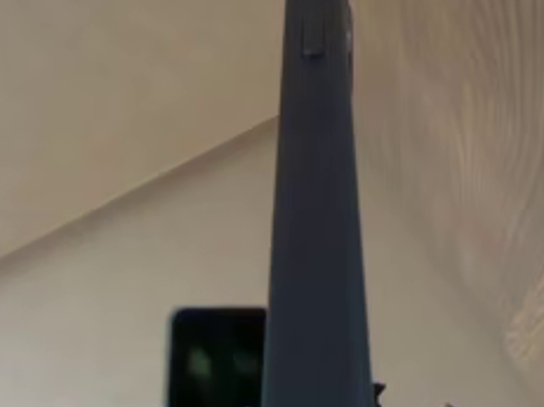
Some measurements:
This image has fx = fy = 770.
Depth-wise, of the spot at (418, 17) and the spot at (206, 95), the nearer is the spot at (418, 17).
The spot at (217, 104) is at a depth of 89.5 cm.
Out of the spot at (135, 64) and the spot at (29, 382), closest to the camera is the spot at (135, 64).
